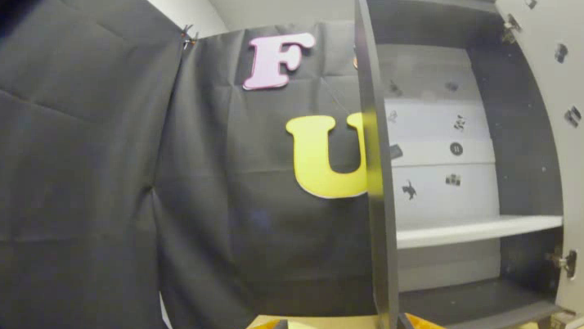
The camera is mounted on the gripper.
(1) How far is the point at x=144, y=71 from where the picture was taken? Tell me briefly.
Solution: That's 0.93 m.
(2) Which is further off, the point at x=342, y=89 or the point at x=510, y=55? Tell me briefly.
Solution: I'd go with the point at x=342, y=89.
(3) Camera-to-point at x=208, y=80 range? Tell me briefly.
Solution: Depth: 1.05 m.
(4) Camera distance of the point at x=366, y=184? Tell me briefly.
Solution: I'd estimate 0.77 m.
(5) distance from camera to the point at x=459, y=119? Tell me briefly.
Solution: Estimated at 0.64 m.
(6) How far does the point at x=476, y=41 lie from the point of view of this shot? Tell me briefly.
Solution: It's roughly 0.59 m from the lens.
